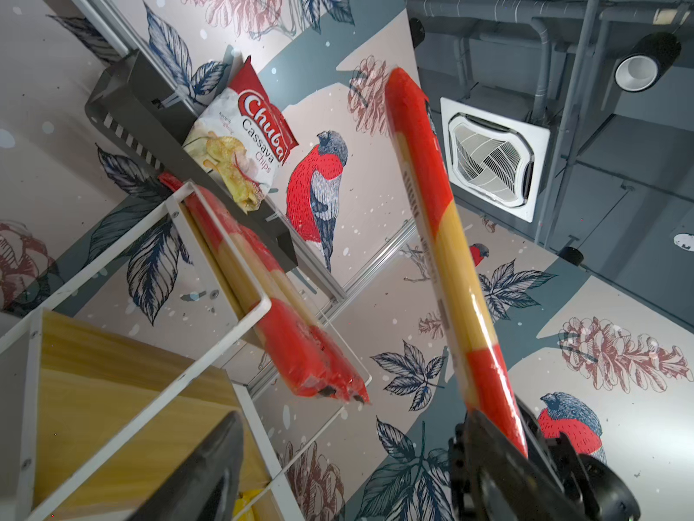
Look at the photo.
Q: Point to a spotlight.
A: x=645, y=63
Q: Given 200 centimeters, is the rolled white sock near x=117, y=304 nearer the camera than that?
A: I'd need a view that shows the rolled white sock, and this one doesn't.
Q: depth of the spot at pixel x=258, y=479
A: 41.2 centimeters
